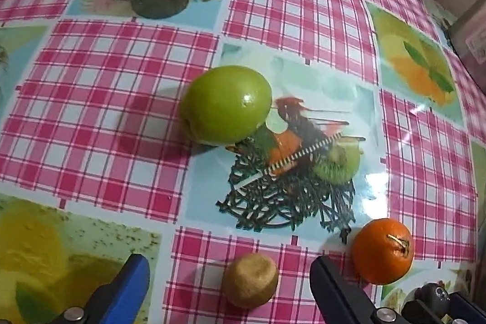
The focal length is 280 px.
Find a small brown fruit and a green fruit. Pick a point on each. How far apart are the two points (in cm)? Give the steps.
Small brown fruit: at (249, 281), depth ≈ 11.4 cm
Green fruit: at (226, 109), depth ≈ 12.0 cm
Gap in the image plane ≈ 7.5 cm
Depth gap = 12.0 - 11.4 = 0.6 cm
Total distance = √(gap in the image plane² + depth gap²) = √(7.5² + 0.6²) = 7.5 cm
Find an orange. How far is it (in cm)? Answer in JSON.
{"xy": [382, 251], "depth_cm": 12.0}
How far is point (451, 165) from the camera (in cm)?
18.0
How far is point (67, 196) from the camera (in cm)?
12.9
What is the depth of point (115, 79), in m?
0.149
